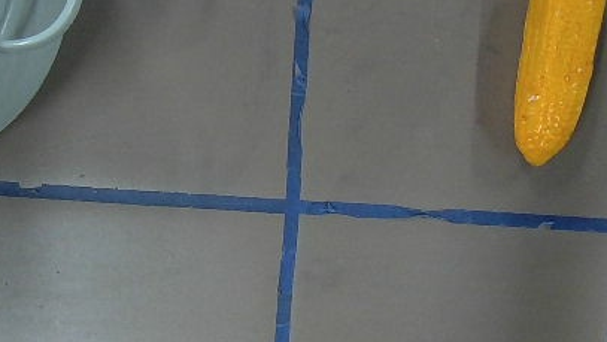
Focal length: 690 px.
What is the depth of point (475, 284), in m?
0.486
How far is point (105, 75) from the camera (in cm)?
46.8
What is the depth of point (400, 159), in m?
0.475
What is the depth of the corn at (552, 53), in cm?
41.8
